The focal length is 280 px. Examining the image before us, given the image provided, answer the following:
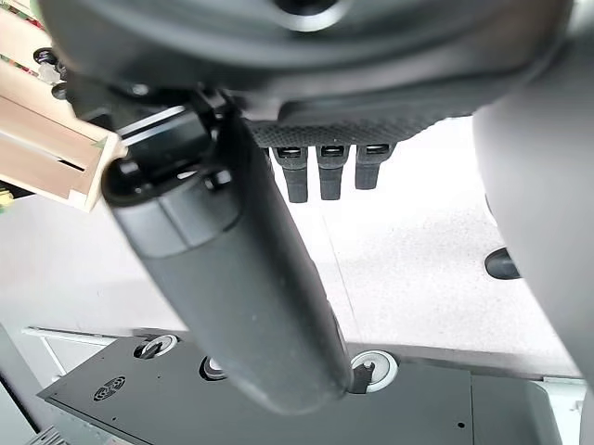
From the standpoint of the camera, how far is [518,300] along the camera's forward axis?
550mm

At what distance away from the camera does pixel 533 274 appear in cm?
8.7

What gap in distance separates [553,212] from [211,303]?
89 mm

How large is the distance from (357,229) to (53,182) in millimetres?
553

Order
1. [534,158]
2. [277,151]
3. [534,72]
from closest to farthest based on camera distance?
[534,72] < [534,158] < [277,151]

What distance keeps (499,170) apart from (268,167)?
69 millimetres

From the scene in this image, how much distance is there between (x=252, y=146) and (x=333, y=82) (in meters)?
0.023

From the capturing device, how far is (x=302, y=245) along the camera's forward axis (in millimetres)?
79

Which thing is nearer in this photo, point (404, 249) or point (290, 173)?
point (290, 173)

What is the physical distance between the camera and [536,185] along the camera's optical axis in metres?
0.073

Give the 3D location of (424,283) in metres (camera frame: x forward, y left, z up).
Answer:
(0.623, -0.287, -0.119)

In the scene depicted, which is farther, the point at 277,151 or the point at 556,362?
the point at 556,362

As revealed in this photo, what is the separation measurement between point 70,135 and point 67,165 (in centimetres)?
4.2

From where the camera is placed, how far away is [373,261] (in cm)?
66.2

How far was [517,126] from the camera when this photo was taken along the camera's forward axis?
7.2 cm

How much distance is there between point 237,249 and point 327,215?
620 mm

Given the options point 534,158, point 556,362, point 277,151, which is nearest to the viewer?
point 534,158

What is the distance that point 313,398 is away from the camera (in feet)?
0.290

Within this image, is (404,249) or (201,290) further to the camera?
(404,249)

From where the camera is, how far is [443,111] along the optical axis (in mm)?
61

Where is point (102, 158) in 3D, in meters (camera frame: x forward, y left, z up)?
(0.383, 0.265, 0.097)

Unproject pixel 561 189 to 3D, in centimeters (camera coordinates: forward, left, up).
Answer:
(6.7, -6.4, 1.0)

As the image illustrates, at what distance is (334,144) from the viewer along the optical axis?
0.322 ft
